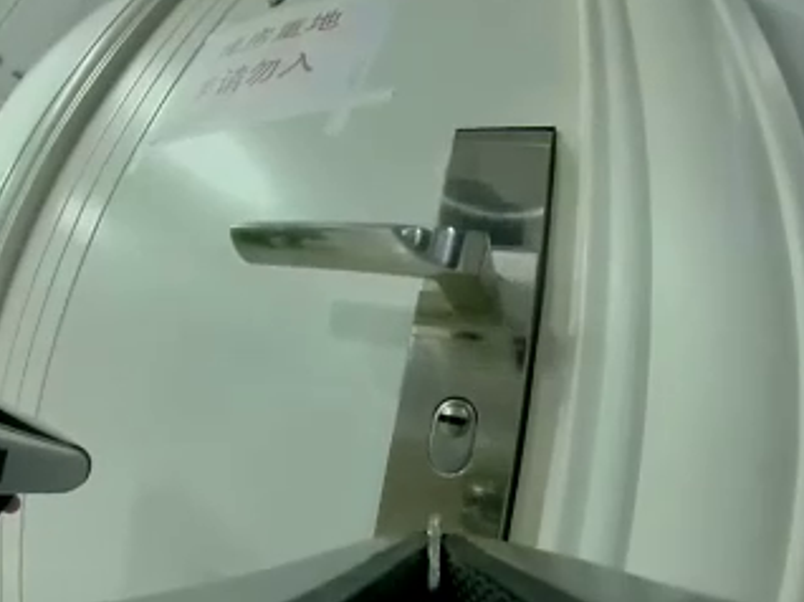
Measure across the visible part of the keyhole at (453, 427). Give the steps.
True size ≈ 4.0 cm
Edge pixels: (453, 398), (453, 476)
Apparent size = 476 - 398 = 78 px
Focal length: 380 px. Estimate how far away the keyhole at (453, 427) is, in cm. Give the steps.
Depth = focal length × true size / apparent size = 380 × 4.0 / 78 = 19.5 cm
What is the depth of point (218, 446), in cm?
23.7
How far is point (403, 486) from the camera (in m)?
0.20
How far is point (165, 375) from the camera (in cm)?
26.5
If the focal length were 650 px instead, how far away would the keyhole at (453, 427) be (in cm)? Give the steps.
Depth = focal length × true size / apparent size = 650 × 4.0 / 78 = 33.3 cm
